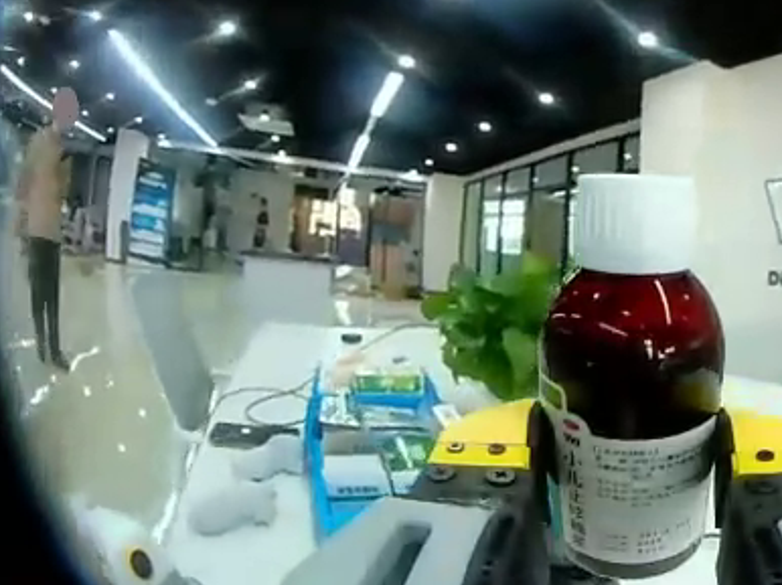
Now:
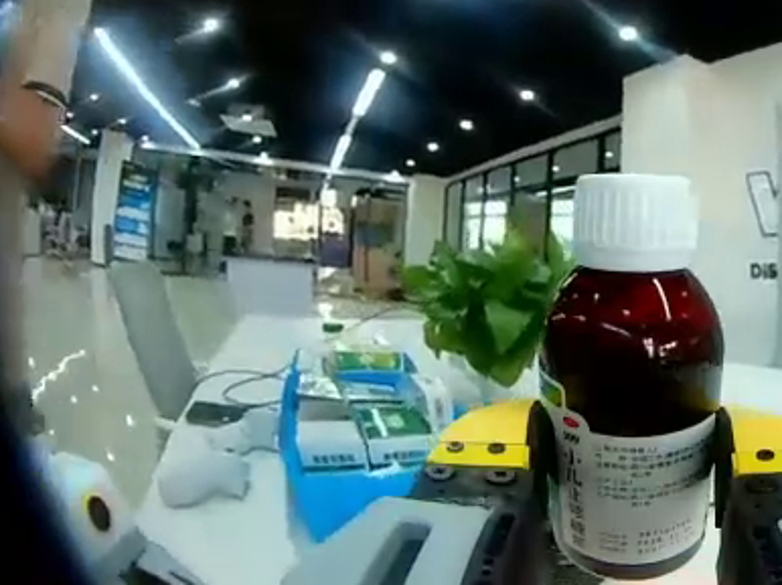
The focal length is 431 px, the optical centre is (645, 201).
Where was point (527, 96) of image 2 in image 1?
[546, 98]
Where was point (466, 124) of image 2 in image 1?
[485, 126]
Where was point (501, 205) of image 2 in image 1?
[519, 205]
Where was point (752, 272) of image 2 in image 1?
[770, 279]
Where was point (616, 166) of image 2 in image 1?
[635, 169]
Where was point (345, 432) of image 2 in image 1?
[370, 465]
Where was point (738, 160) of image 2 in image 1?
[757, 167]
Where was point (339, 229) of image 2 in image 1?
[356, 227]
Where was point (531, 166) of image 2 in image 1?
[550, 167]
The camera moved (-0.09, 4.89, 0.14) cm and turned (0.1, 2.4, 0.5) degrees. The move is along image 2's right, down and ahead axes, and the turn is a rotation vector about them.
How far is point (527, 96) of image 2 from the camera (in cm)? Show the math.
In image 1: (546, 98)
Lens distortion: small
Corrected for the turn = (546, 98) rotated by (-0.1, -2.4, -0.5) degrees = (526, 99)
Parallax in y = 99 - 96 = 3 px, too small to triangulate
Estimated depth ~ 433.9 cm
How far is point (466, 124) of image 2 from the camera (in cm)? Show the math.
In image 1: (485, 126)
Lens distortion: too large to triangulate
Estimated depth ~ 509.9 cm
